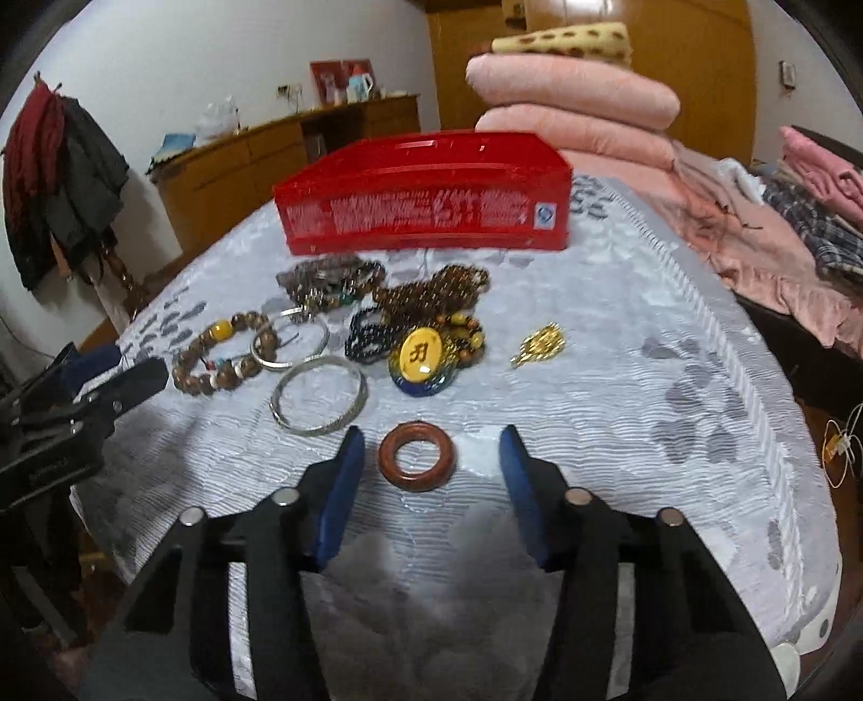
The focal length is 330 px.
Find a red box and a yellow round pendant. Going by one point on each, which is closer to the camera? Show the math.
Red box: at (447, 188), depth ~ 21.5 cm
Yellow round pendant: at (420, 354), depth ~ 15.4 cm
Compare the depths: 15.4 < 21.5
Closer: yellow round pendant
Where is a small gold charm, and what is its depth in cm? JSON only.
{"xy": [543, 344], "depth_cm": 16.0}
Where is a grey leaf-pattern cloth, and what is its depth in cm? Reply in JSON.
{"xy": [666, 403], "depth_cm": 12.5}
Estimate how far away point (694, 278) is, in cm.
19.8
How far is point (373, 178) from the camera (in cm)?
21.5
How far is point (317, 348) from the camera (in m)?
0.180
